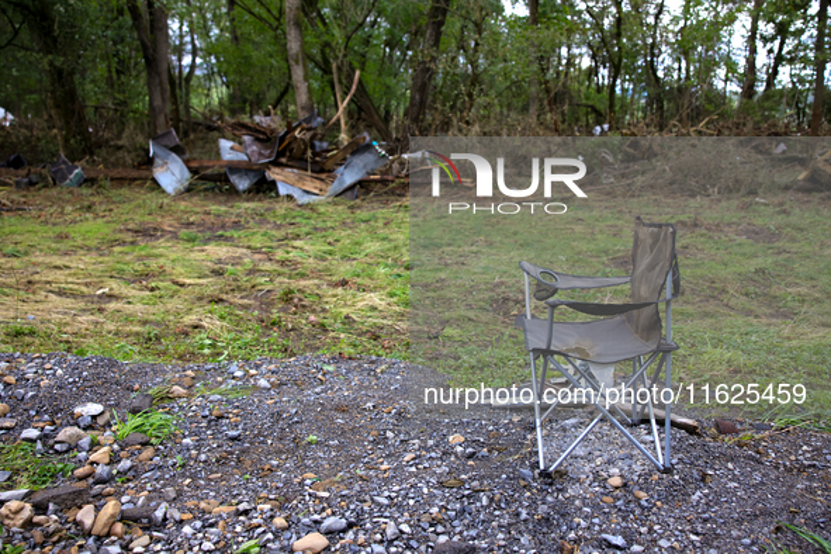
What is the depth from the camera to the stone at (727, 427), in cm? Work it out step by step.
Opposite edges: (714, 426), (737, 426)
Actual size parallel to the image plane ≈ 10.5 cm
Apparent size = 737 − 714 = 23 px
Focal length ≈ 590 px
Distance = focal length × actual size ÷ apparent size = 590 × 10.5 ÷ 23 = 269.3 cm
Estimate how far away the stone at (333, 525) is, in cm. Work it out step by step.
Opposite edges: (319, 529), (347, 524)
Actual size parallel to the image plane ≈ 9.8 cm
Apparent size = √((347 − 319)² + (529 − 524)²) = 28 px
Distance = focal length × actual size ÷ apparent size = 590 × 9.8 ÷ 28 = 206.5 cm
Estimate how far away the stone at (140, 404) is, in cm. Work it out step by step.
Opposite edges: (128, 407), (153, 397)
Actual size parallel to the image plane ≈ 12.7 cm
Apparent size = √((153 − 128)² + (407 − 397)²) = 27 px
Distance = focal length × actual size ÷ apparent size = 590 × 12.7 ÷ 27 = 277.5 cm
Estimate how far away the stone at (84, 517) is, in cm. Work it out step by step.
Opposite edges: (92, 504), (84, 533)
Actual size parallel to the image plane ≈ 10.5 cm
Apparent size = √((92 − 84)² + (533 − 504)²) = 30 px
Distance = focal length × actual size ÷ apparent size = 590 × 10.5 ÷ 30 = 206.5 cm
